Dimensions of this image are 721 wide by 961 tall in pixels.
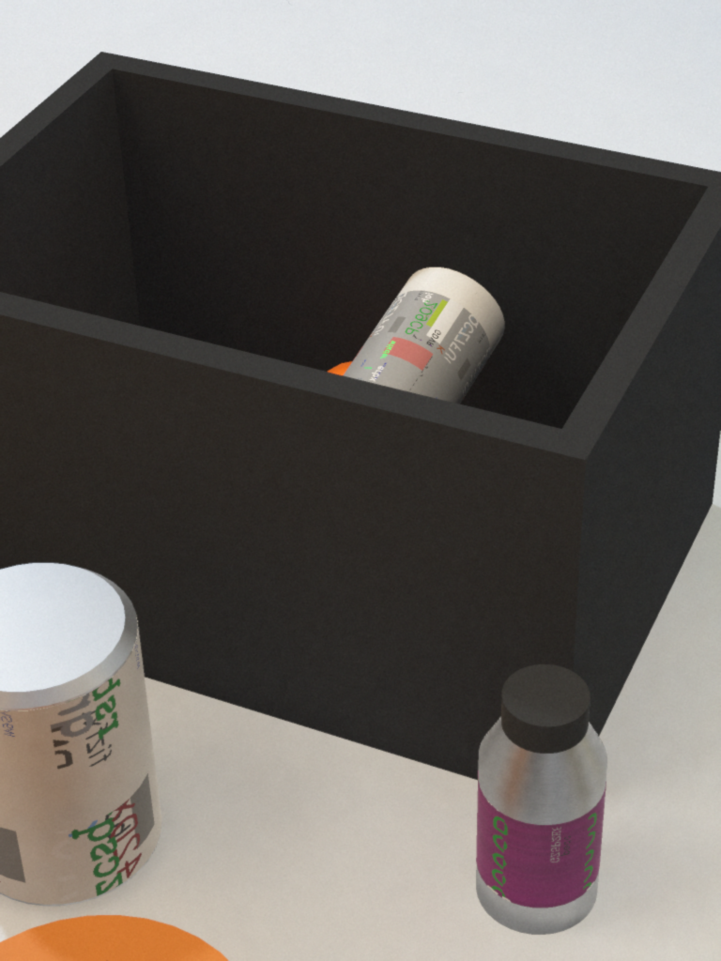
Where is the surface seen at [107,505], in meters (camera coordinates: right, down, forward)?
(-0.098, 0.010, 0.785)

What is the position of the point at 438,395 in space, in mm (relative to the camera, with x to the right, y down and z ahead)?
(32, -35, 827)

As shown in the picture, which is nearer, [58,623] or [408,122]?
[58,623]

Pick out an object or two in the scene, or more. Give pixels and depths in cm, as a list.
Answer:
- bottle (541, 804): 68.7 cm

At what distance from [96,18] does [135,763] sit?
0.729 metres

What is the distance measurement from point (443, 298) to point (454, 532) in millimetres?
160

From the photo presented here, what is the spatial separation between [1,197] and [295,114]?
0.432 feet

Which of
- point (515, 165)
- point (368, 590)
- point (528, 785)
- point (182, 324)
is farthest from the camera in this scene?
point (182, 324)

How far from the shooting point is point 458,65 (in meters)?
1.260

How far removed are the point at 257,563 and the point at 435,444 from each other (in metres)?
0.107

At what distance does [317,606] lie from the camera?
0.769 metres

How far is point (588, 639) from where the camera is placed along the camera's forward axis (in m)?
0.743

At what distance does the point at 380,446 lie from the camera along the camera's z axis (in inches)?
27.81

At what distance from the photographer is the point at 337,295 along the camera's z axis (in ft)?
3.023

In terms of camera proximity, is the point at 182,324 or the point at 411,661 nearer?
the point at 411,661

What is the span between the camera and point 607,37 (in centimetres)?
128.6

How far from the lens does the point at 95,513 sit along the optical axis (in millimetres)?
791

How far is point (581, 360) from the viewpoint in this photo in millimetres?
886
